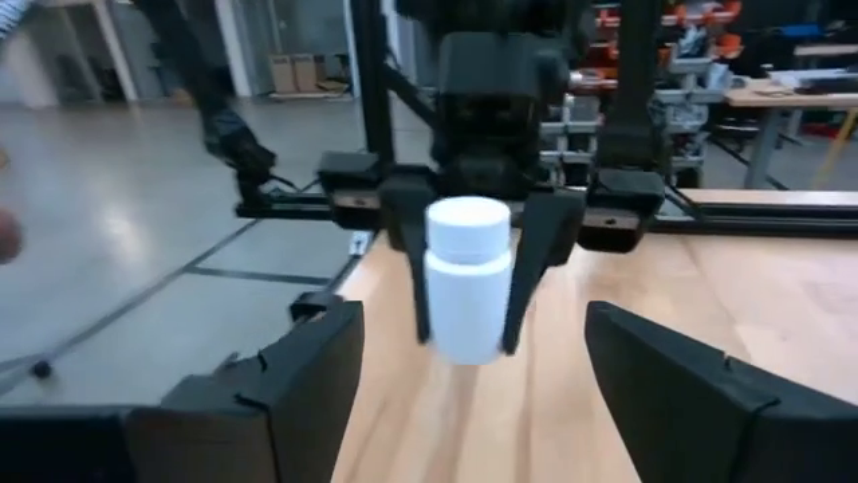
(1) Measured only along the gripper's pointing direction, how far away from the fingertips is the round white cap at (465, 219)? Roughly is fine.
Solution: approximately 3 inches
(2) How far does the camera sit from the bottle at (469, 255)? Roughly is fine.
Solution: approximately 7 inches
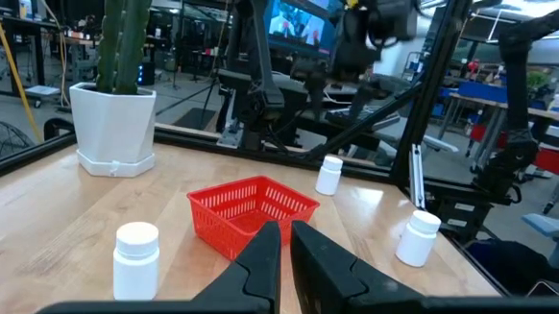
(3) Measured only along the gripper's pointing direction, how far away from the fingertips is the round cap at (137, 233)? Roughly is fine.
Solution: approximately 6 inches
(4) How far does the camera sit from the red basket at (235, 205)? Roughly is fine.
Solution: approximately 18 inches
